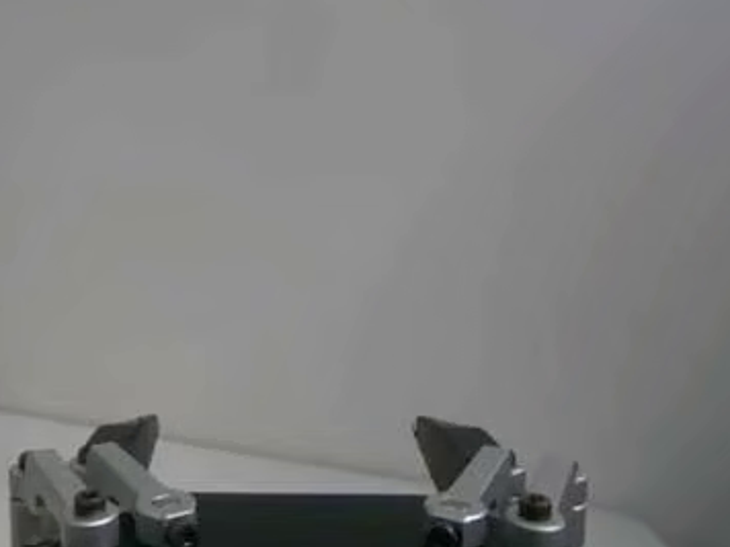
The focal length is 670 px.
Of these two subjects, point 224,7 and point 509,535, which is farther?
point 224,7

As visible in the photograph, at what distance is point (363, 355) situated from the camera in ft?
2.006

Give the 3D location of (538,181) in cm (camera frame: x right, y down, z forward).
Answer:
(14.1, -7.7, 59.1)

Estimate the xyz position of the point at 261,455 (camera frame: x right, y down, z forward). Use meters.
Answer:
(-0.098, 0.171, 0.621)

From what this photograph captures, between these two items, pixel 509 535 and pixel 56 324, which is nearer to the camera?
pixel 509 535

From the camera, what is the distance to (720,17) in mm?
574

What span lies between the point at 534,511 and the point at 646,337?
0.479m

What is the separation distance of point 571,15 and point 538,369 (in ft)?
0.969

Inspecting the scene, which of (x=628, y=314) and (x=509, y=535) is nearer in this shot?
(x=509, y=535)

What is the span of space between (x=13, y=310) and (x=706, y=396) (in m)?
0.632

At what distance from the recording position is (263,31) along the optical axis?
0.595 meters

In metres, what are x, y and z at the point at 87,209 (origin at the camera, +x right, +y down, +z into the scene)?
(-0.269, -0.062, 0.617)

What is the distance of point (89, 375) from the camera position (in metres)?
0.629

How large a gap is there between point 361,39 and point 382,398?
0.317 meters

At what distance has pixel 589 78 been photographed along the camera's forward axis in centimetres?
58.2

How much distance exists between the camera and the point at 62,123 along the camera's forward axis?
613 millimetres

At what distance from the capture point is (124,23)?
1.977 ft

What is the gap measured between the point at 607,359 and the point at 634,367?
2.2cm

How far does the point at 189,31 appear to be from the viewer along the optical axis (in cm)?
59.9

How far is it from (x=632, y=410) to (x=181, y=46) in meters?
0.507

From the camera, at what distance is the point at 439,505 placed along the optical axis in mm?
160
